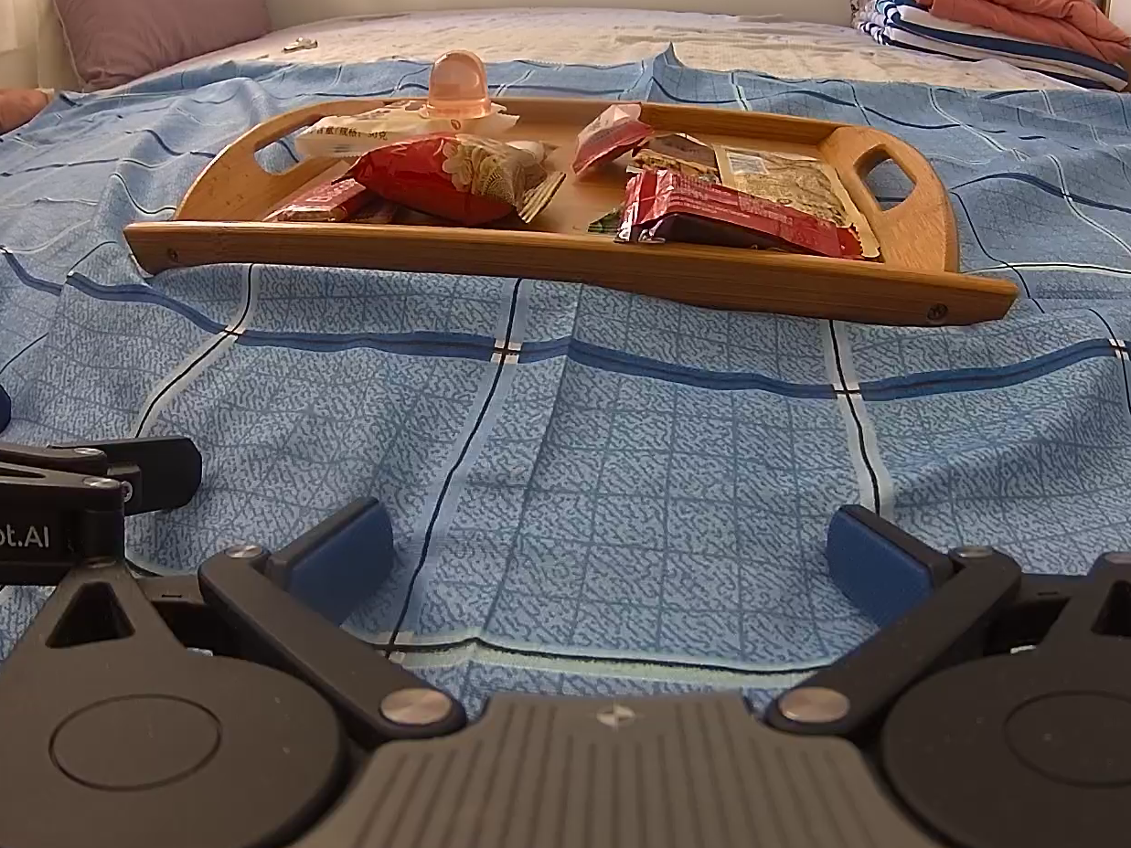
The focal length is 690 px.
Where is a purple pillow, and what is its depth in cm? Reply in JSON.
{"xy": [146, 1], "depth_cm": 108.5}
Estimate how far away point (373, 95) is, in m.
0.584
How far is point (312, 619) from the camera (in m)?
0.069
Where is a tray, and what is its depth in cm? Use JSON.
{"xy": [918, 286], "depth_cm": 22.3}
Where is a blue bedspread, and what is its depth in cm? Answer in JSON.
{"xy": [613, 483], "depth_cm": 16.6}
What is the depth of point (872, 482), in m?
0.168
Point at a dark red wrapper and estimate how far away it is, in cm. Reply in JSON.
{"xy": [664, 199], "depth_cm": 23.5}
